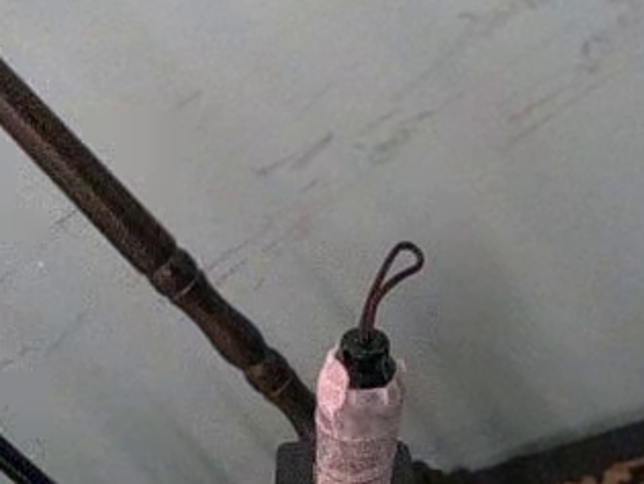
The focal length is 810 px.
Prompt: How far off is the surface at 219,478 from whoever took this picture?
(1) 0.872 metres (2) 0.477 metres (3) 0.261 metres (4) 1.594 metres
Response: (2) 0.477 metres

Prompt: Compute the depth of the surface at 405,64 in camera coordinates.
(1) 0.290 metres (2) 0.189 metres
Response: (1) 0.290 metres

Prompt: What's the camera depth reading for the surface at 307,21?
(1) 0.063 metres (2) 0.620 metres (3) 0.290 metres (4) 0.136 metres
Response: (3) 0.290 metres

